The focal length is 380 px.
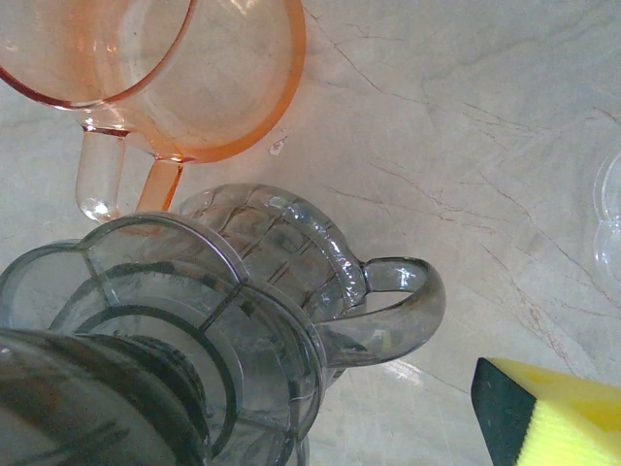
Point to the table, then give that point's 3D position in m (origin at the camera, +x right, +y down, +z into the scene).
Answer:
(467,146), at (0.073, -0.040, 0.172)

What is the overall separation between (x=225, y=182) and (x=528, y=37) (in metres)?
0.150

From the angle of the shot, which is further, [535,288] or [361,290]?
[535,288]

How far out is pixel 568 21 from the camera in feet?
0.518

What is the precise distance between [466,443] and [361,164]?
0.503 feet

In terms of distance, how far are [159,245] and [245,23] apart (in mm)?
130

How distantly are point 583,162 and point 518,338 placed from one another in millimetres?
86

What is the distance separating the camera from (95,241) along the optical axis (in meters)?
0.097

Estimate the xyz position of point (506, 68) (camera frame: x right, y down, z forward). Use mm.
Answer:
(87, -72, 164)

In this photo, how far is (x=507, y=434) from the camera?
79 millimetres

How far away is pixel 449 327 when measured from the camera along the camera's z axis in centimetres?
18.7

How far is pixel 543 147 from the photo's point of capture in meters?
0.167

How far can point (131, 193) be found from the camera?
20.1 centimetres

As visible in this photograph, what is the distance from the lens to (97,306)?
9.7 cm

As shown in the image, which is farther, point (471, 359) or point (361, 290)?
point (471, 359)

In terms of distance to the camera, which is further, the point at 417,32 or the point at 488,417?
the point at 417,32

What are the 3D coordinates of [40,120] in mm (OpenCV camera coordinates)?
(-142, -61, 202)

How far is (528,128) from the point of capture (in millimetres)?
167
